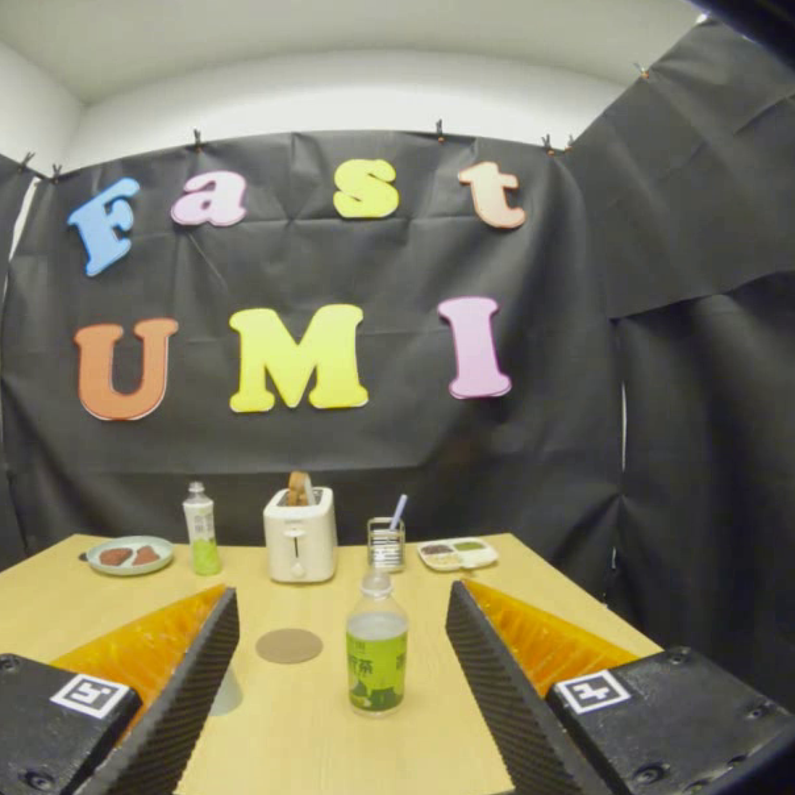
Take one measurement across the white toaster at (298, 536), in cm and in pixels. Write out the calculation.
Physical span: about 12.8 cm
Endpoints: (264, 539), (334, 533)
Apparent span = sqrt((334 - 264)^2 + (539 - 533)^2) = 70 px
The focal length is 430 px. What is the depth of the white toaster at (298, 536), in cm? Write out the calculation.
Distance = focal length * physical span / apparent span = 430 * 12.8 / 70 = 78.6 cm
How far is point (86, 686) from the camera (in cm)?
6.1
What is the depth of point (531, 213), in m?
1.048
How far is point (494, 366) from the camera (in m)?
1.032
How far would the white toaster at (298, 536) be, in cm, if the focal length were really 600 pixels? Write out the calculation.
Distance = focal length * physical span / apparent span = 600 * 12.8 / 70 = 109.7 cm
